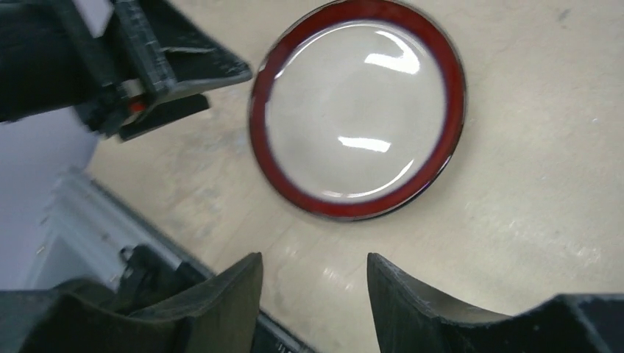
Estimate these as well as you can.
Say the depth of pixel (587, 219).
Its depth is about 0.244 meters.

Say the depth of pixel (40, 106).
Its depth is about 0.177 meters.

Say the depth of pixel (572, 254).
Its depth is about 0.246 meters.

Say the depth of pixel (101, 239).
Its depth is about 0.439 meters.

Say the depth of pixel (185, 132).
Its depth is about 0.407 meters.

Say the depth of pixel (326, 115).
Its depth is about 0.306 meters.

